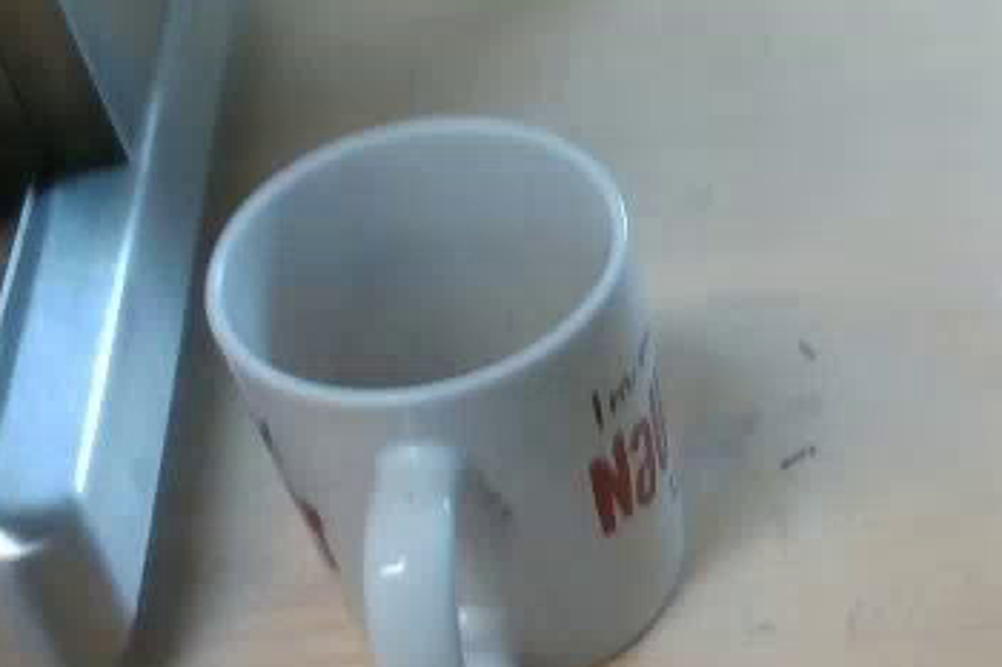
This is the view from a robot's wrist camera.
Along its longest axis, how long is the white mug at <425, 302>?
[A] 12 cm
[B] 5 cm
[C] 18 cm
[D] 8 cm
A

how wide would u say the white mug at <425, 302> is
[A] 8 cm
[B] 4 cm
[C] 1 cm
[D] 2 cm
A

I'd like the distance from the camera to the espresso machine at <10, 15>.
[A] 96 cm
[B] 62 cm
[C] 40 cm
C

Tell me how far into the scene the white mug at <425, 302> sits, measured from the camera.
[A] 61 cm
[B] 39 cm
B

